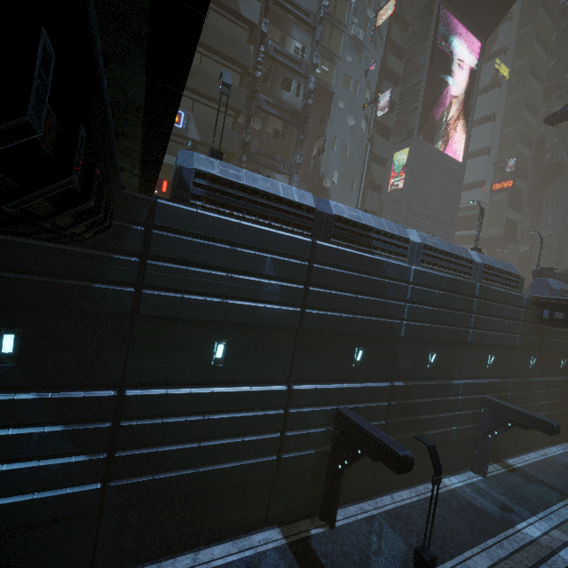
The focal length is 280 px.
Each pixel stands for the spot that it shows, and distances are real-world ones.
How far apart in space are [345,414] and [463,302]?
10076 mm

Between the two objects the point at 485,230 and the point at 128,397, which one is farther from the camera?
the point at 485,230

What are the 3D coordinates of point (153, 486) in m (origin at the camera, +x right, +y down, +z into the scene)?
(-4.25, 6.63, 9.28)

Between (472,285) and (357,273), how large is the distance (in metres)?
8.94

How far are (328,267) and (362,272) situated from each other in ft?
6.72

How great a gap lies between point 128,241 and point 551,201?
7824cm

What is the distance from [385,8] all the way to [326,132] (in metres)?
14.6

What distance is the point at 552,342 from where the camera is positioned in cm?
2255

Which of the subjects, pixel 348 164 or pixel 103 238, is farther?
pixel 348 164

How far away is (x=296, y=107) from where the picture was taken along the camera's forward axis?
2456cm

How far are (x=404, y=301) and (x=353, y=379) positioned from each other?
4752 mm

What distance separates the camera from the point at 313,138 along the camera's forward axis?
2872cm

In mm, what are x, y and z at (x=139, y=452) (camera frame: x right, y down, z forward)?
(-4578, 5339, 9016)

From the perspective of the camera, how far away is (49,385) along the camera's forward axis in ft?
26.2

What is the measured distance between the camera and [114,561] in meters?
9.10

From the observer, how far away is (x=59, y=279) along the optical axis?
25.6 ft

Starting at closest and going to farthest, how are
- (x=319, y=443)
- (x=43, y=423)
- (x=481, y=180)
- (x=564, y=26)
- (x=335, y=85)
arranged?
1. (x=43, y=423)
2. (x=319, y=443)
3. (x=335, y=85)
4. (x=481, y=180)
5. (x=564, y=26)

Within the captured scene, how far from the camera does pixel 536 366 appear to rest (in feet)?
72.3

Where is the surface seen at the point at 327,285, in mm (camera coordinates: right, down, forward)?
(1807, 56, 11922)

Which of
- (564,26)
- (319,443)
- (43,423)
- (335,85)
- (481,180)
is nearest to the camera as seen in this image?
(43,423)

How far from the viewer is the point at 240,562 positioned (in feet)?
33.0

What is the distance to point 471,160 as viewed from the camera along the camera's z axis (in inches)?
2060

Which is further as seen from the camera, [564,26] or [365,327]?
[564,26]
